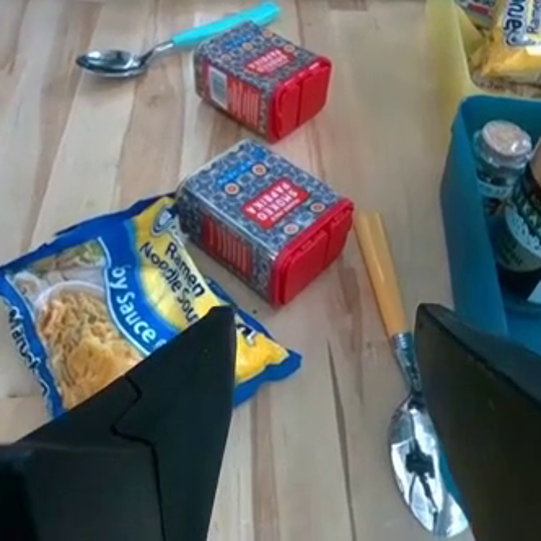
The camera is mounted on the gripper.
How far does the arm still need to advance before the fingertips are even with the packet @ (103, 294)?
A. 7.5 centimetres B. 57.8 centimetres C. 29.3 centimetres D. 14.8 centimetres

D.

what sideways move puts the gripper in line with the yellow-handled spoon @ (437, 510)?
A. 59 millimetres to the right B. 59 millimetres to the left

A.

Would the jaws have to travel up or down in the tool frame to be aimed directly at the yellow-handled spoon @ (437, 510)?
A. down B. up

A.

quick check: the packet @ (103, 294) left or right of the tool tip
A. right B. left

B.

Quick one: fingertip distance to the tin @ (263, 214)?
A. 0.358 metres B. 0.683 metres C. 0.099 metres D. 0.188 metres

D.

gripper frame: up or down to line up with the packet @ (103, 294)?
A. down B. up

A.

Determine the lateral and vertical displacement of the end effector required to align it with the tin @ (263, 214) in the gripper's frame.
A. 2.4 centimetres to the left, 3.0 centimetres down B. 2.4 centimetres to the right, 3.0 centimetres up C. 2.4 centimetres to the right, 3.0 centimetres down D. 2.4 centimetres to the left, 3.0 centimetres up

A.

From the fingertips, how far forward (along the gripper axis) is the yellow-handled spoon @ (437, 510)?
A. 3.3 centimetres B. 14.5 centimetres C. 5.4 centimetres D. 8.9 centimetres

D.

